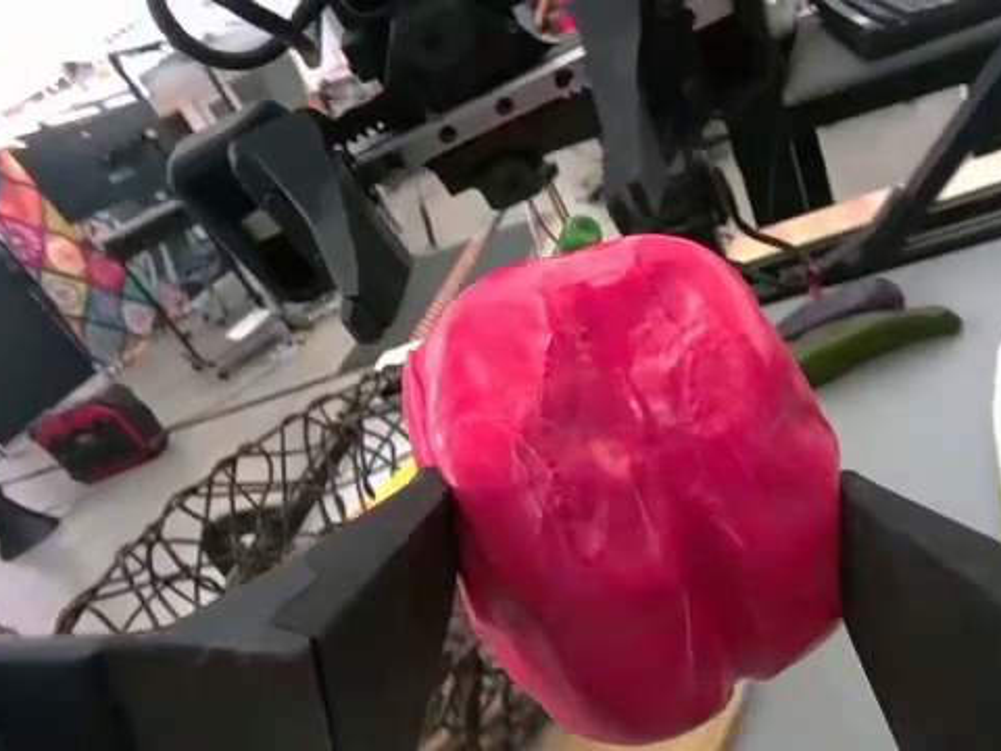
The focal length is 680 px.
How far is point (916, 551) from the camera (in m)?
0.079
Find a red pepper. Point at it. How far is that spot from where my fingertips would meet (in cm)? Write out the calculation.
Where the fingertips would meet: at (644, 500), depth ≈ 11.0 cm
Red pepper: at (620, 428), depth ≈ 9.9 cm
Forward = object depth − fingertip depth = 9.9 − 11.0 = -1.1 cm
Right of the fingertips ≈ -0.4 cm
Down from the fingertips ≈ -1.2 cm
Distance = √(forward² + right² + down²) = √((-1.1)² + (-0.4)² + (-1.2)²) = 1.7 cm
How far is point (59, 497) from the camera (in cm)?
329.2
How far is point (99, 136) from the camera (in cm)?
331.4
